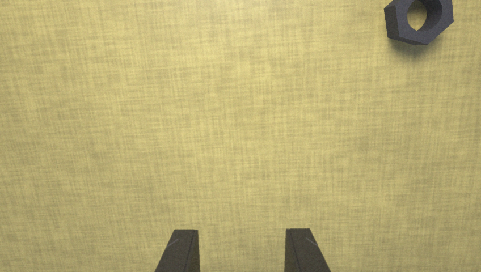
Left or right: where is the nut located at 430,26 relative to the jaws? right
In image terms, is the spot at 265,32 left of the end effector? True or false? false
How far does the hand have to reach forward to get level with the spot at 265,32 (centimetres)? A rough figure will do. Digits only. 13
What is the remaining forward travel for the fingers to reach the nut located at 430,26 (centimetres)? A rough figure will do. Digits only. 12
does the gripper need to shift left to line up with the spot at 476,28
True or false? false
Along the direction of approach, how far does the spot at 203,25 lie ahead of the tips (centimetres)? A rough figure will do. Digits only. 13
